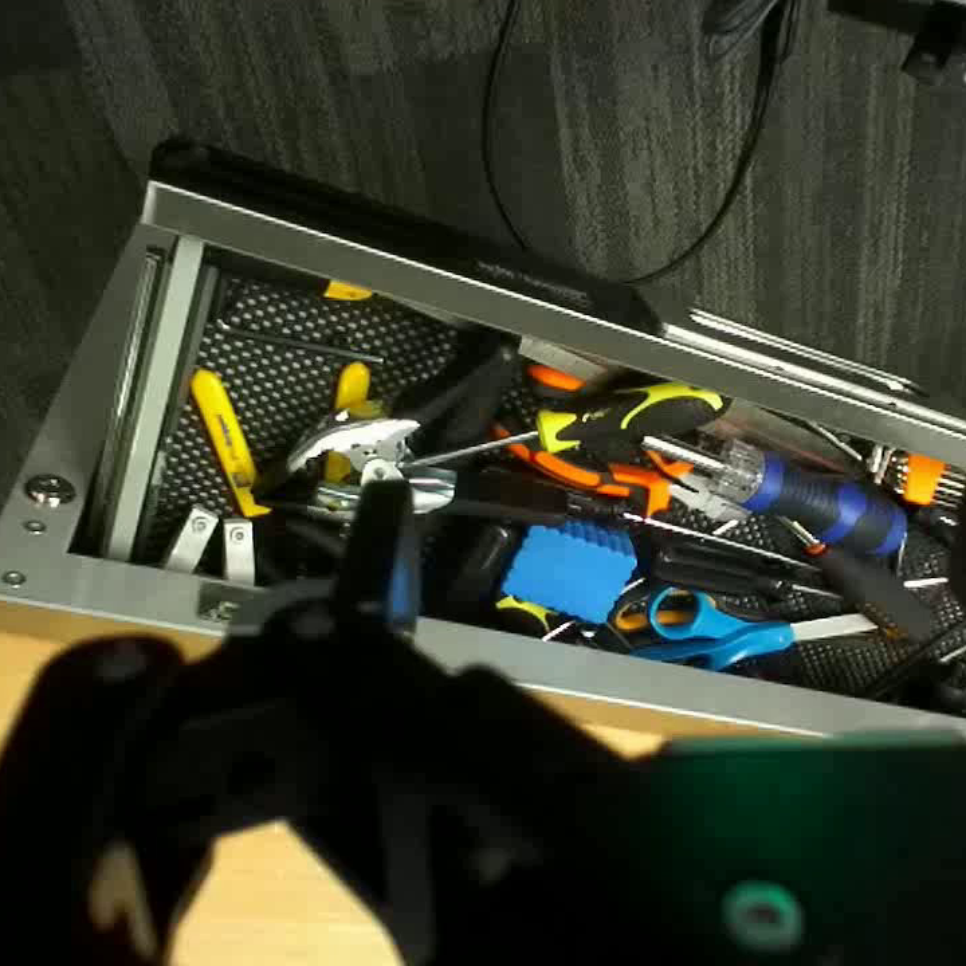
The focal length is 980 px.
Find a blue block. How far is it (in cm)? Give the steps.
Pixel: (576, 558)
Edges: (521, 547), (626, 584)
Apparent size = √((626 - 521)² + (584 - 547)²) = 111 px
Real size ≈ 6.1 cm
Distance = focal length × real size / apparent size = 980 × 6.1 / 111 = 53.9 cm
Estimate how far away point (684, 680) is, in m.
0.540
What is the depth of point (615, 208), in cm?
134.5
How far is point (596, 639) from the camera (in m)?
0.563
